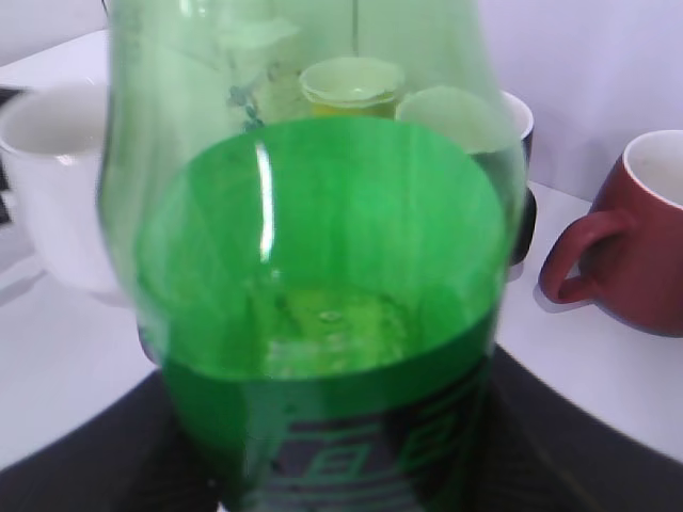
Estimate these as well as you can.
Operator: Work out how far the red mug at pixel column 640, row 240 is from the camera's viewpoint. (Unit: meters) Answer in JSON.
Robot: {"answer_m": 0.252}
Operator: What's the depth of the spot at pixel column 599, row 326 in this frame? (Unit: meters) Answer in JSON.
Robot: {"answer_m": 0.287}
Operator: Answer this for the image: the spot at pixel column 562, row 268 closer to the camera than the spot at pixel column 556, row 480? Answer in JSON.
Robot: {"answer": false}
